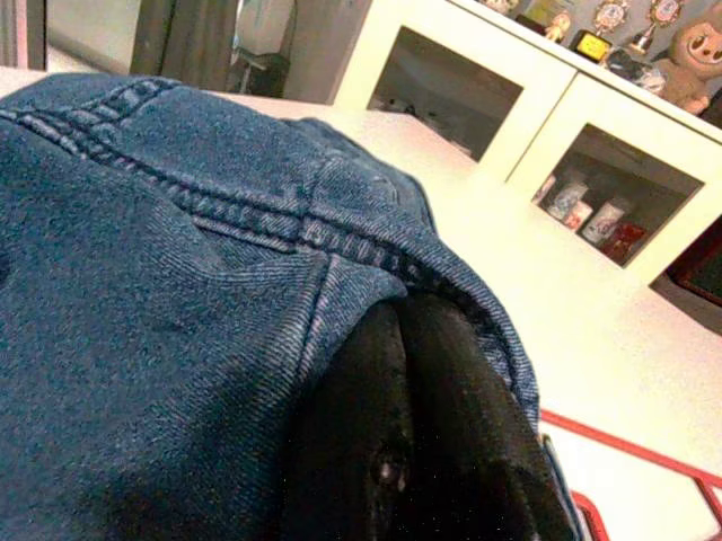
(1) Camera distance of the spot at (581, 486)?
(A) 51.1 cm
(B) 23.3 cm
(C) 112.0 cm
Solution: (B) 23.3 cm
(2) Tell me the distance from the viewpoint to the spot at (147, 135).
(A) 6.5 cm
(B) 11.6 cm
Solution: (B) 11.6 cm
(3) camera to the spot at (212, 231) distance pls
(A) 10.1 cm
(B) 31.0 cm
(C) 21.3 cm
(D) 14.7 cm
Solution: (A) 10.1 cm
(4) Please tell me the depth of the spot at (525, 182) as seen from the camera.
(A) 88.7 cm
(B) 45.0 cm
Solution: (A) 88.7 cm
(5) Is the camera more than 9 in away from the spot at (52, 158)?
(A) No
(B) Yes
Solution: (A) No
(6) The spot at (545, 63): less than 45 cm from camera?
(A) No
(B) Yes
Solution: (A) No
